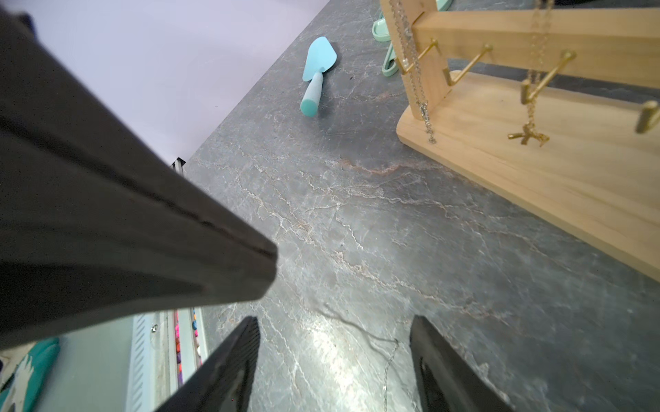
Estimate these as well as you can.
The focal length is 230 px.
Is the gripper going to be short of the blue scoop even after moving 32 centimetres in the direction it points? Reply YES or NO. YES.
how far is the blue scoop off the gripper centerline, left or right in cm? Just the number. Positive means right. -2.2
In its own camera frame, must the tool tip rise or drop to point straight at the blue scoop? up
